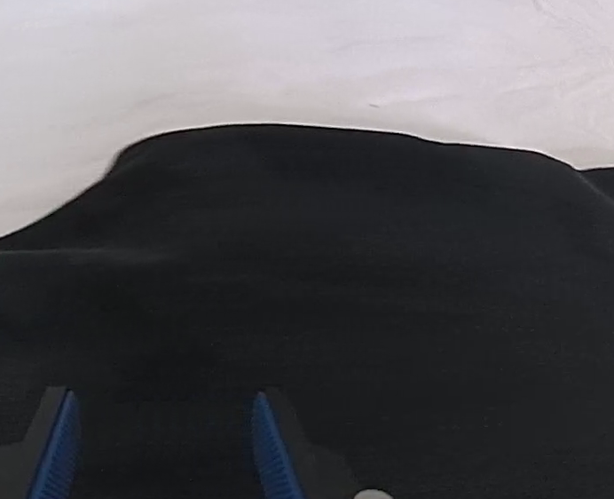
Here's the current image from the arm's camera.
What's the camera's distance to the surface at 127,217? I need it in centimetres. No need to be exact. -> Approximately 19 centimetres
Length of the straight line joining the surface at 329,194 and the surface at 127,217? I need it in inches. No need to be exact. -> Approximately 3 inches
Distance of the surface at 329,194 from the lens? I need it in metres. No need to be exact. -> Approximately 0.21 metres
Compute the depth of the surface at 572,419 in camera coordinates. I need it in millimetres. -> Approximately 168 millimetres
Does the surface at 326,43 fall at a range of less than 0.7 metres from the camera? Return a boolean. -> True
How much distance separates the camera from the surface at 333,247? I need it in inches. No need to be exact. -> Approximately 8 inches
